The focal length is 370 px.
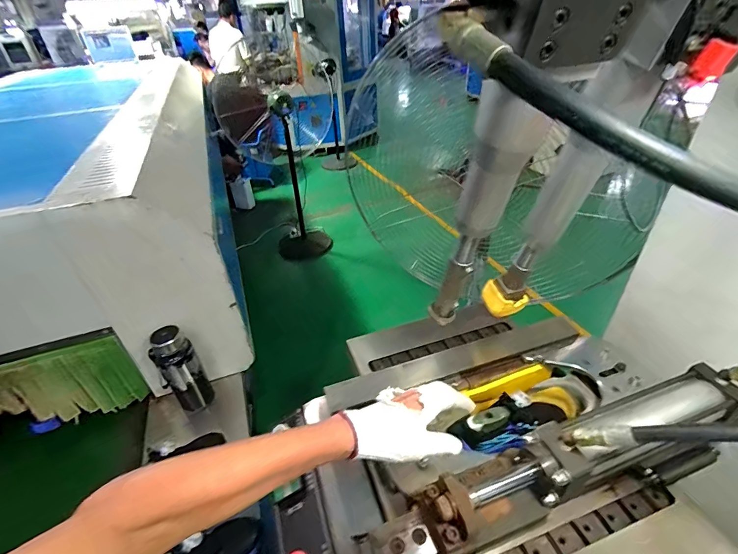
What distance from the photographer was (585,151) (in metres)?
0.454

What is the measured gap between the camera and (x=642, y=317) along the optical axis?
0.699 meters

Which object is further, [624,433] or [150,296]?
[150,296]

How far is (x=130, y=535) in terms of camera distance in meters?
0.319

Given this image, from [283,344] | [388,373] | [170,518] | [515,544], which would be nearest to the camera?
[170,518]

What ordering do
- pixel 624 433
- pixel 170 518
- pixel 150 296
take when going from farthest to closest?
pixel 150 296 → pixel 624 433 → pixel 170 518

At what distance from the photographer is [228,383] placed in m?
1.041

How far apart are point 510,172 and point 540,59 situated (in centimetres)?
14.5

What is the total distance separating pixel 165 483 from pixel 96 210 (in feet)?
1.836

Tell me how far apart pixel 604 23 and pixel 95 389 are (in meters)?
1.156

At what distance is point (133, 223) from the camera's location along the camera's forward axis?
710 mm

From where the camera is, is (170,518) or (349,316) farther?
(349,316)

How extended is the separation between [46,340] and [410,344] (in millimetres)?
793

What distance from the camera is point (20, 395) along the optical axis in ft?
2.829

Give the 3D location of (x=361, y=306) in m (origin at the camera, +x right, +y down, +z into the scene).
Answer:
(-0.044, 0.186, 2.337)

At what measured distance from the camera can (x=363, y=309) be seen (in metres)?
2.317

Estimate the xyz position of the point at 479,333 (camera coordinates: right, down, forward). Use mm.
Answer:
(234, 120, 790)

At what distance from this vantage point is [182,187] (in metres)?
1.036

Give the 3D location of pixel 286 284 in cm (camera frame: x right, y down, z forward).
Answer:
(-53.8, 4.7, 244.5)

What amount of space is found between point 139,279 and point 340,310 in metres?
1.592

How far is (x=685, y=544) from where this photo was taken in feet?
1.527

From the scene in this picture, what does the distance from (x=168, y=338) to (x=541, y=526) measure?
79.0cm

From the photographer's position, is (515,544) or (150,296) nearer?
(515,544)
